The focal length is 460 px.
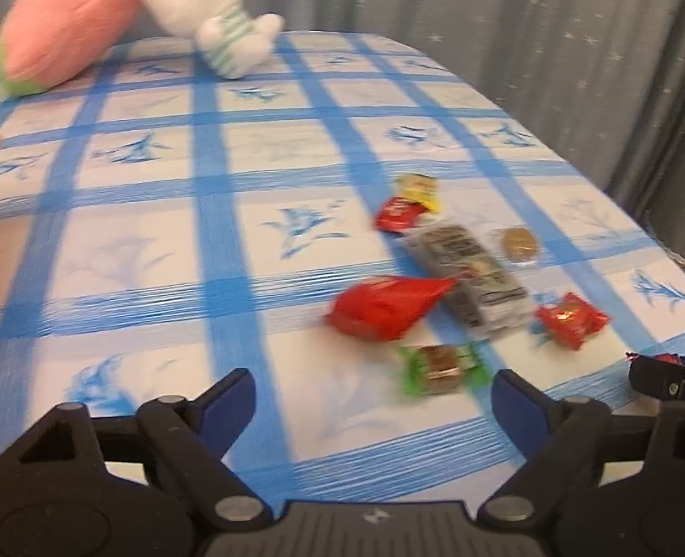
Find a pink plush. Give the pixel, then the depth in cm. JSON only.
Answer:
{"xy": [59, 26], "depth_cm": 35.8}

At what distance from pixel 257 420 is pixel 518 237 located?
0.21m

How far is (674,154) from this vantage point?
1045 mm

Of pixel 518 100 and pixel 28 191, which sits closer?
pixel 28 191

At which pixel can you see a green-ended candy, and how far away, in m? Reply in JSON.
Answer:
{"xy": [441, 368], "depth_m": 0.207}

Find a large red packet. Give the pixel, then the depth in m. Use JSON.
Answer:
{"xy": [388, 306], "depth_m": 0.217}

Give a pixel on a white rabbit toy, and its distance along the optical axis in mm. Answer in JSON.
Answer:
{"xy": [202, 8], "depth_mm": 397}

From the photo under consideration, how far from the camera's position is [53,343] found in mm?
203

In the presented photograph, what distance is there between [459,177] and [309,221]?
141mm

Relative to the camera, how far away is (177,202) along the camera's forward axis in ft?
0.98

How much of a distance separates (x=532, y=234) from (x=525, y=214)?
1.73 inches

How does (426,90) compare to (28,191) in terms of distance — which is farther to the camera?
(426,90)

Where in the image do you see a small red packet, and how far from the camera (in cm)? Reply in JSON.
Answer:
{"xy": [571, 319], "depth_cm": 23.3}

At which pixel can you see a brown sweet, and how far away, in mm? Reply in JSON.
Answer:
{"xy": [519, 244], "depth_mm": 294}

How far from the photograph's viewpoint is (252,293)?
24.8cm

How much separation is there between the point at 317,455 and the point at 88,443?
4.79 inches

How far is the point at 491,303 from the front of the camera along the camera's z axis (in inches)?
9.17

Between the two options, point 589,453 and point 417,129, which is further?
point 417,129

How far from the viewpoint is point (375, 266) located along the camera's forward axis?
0.28 m

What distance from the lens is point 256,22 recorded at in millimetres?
473

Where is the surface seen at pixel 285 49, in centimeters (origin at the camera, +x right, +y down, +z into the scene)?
(-8.3, -31.4, 58.1)

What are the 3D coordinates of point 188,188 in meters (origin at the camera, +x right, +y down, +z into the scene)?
(-0.110, -0.063, 0.310)

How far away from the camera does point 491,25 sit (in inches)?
30.16
